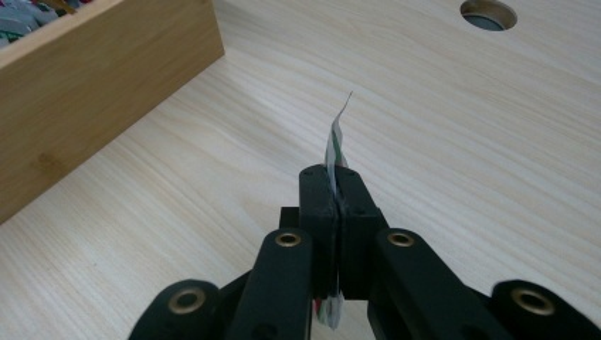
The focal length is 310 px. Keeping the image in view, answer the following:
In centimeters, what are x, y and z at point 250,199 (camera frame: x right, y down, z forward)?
(-3.0, 1.8, 18.9)

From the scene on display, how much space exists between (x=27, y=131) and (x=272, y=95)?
0.15m

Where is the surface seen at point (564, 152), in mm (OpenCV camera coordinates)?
(179, -12, 207)

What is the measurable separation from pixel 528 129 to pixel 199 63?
9.65 inches

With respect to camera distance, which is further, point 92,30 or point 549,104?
point 549,104

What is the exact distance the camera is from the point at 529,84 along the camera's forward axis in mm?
238

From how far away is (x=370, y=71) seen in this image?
0.801ft

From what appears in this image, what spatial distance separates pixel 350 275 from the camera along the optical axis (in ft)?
0.27

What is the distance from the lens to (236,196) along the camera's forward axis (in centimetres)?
19.0

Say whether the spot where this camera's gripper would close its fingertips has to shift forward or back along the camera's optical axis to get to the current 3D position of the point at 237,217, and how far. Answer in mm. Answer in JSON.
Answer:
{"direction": "forward", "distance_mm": 71}

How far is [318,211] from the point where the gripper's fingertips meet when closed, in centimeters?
3.2

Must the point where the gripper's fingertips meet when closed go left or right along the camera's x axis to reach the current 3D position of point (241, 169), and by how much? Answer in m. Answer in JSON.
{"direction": "left", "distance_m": 0.046}

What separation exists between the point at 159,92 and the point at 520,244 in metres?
0.25

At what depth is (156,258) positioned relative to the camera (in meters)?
0.17

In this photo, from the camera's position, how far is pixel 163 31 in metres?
0.20

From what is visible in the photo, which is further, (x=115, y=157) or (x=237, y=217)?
(x=115, y=157)

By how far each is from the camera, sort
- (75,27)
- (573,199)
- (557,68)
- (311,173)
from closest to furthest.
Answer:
(311,173) < (75,27) < (573,199) < (557,68)

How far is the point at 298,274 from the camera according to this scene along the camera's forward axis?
0.06 m

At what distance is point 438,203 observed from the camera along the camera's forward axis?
7.40 inches

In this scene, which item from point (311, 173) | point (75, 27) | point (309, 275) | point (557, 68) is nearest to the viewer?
point (309, 275)

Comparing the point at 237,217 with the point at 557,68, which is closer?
the point at 237,217

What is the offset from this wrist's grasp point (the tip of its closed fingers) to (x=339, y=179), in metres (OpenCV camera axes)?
(0.004, -0.003, -0.011)

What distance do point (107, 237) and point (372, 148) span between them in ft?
0.56

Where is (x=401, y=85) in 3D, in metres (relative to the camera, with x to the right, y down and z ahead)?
(0.078, -0.065, 0.237)

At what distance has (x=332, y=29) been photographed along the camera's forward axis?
27.0 cm

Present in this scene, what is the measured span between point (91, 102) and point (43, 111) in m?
0.03

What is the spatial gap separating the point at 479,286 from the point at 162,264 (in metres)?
0.17
